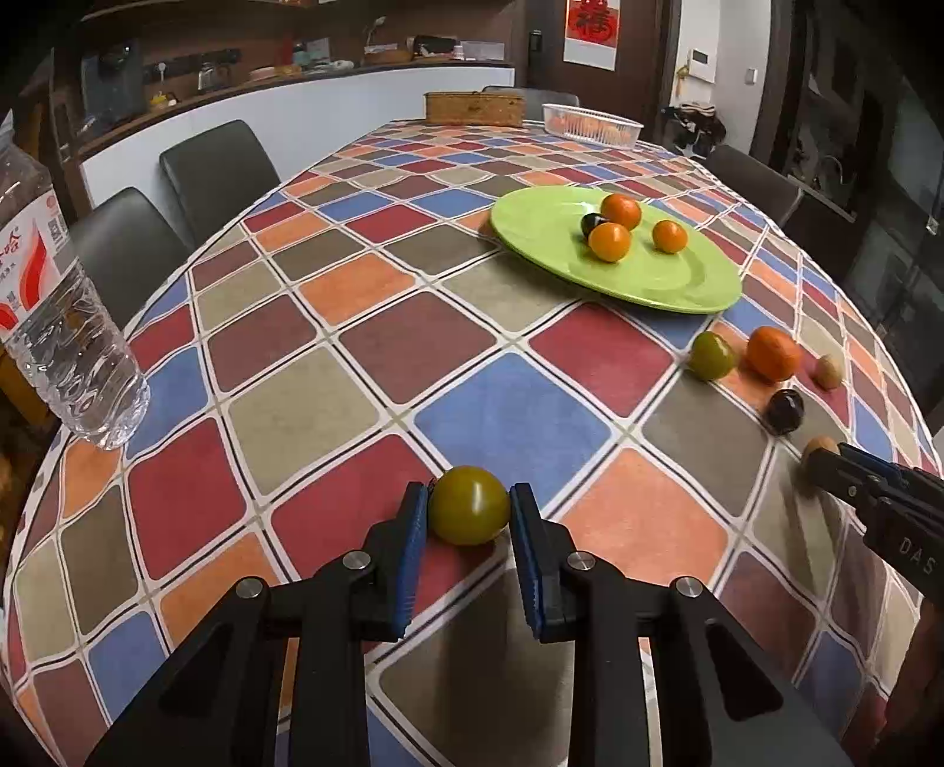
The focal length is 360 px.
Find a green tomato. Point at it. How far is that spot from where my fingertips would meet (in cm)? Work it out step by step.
Where the fingertips would meet: at (467, 495), depth: about 13.1 cm
Green tomato: at (468, 504), depth: about 10.8 cm
Ahead = object depth - fingertip depth = 10.8 - 13.1 = -2.3 cm
Right of the fingertips: about 0.0 cm
Down from the fingertips: about -0.3 cm
Straight-line distance = sqrt(ahead^2 + right^2 + down^2) = sqrt((-2.3)^2 + 0.0^2 + (-0.3)^2) = 2.3 cm
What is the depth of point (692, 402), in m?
0.171
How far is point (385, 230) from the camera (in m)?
0.287
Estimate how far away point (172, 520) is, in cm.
12.2
